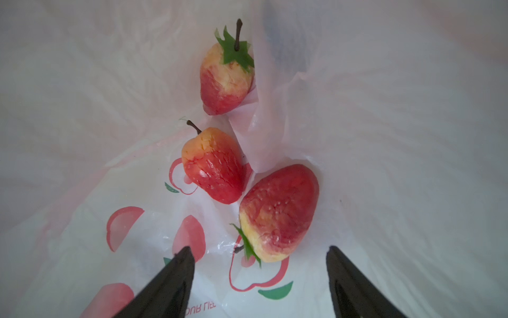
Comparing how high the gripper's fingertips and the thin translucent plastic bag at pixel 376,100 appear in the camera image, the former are lower.
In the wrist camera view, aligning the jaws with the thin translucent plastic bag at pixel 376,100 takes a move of 96 millimeters right and 59 millimeters up.
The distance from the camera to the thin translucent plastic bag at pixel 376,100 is 143 millimeters.
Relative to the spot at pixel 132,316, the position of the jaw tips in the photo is higher.
